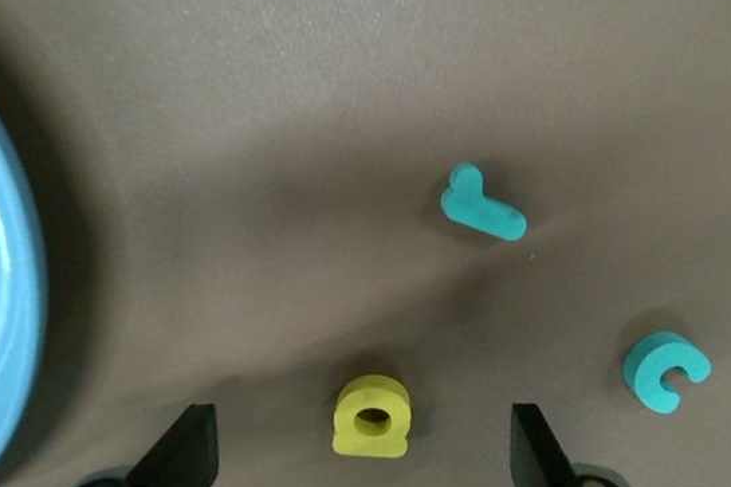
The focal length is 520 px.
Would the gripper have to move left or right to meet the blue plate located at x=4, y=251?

left

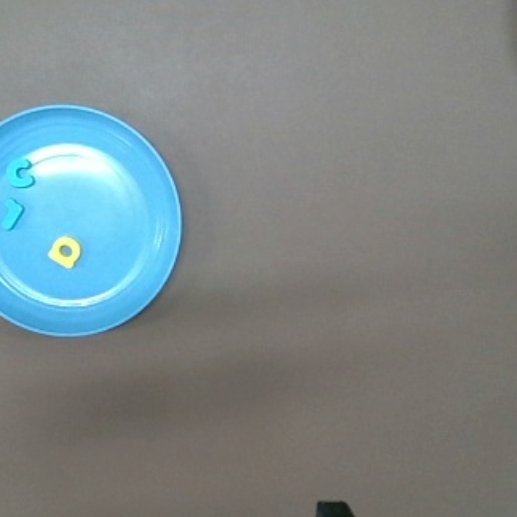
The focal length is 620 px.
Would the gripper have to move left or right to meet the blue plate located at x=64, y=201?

left

